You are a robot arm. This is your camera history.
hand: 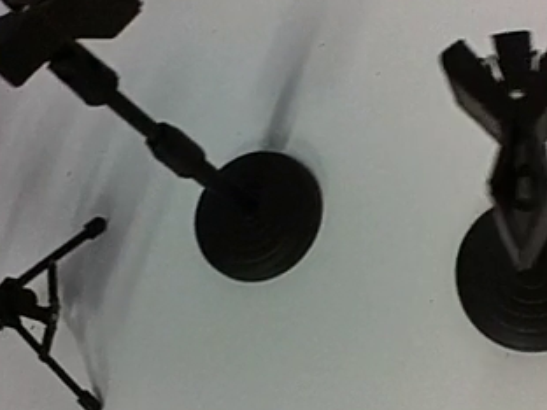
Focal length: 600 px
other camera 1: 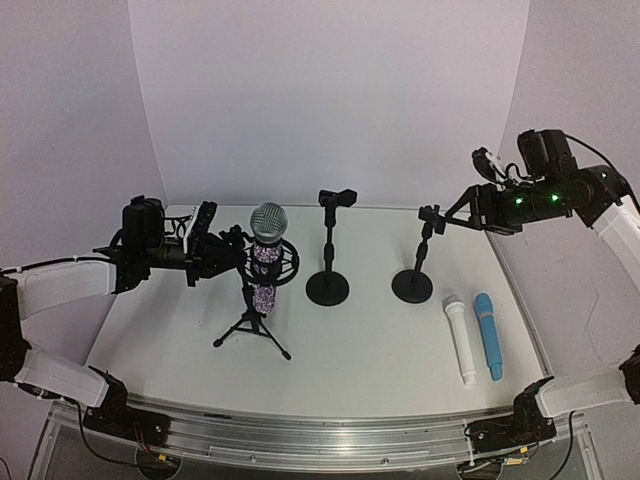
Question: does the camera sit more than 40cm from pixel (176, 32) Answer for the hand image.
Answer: yep

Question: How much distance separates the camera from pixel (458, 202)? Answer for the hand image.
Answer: 43.2cm or so.

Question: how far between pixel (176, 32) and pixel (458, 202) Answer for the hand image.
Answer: About 35.7cm, straight-line.

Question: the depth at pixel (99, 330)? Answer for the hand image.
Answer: Around 52.8cm.

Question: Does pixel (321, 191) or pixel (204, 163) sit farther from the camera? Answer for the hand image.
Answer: Pixel (321, 191) is farther.

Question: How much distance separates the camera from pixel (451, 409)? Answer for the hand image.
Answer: Approximately 38.3cm.

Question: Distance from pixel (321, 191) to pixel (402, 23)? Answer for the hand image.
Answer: Straight line: 17.0cm.

